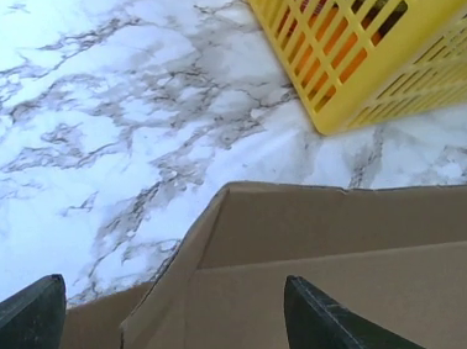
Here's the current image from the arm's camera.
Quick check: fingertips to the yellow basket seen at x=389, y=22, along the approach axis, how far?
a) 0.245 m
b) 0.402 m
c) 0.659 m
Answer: a
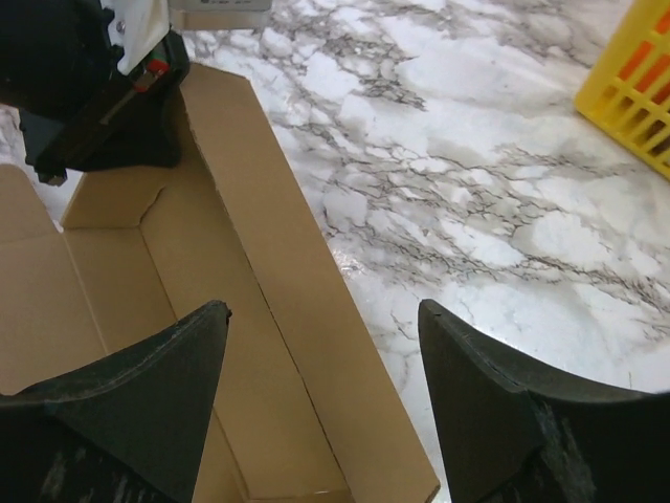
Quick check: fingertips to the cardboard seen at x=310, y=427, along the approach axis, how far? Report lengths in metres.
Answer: 0.008 m.
